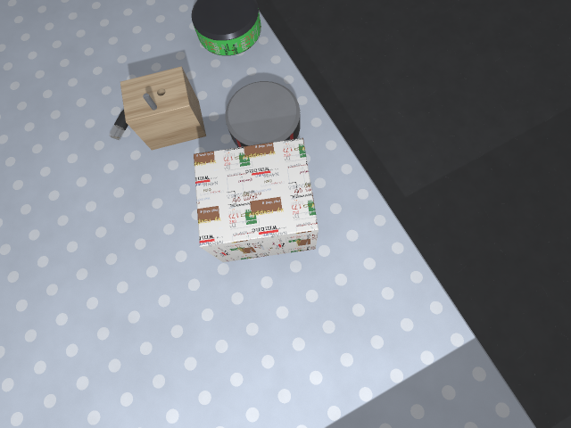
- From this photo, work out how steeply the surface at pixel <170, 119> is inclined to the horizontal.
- 90°
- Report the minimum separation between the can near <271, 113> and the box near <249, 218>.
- 2.7 centimeters
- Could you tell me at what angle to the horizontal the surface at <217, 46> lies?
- 90°
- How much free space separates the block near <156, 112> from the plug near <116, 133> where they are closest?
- 1.4 centimeters
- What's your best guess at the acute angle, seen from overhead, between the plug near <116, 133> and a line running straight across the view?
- 70°
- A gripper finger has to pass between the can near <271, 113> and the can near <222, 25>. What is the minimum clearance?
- 6.9 centimeters
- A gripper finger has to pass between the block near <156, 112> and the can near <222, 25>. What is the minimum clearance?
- 6.9 centimeters
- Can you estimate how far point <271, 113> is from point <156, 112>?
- 12.2 centimeters
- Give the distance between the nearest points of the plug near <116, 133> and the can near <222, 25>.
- 12.6 centimeters
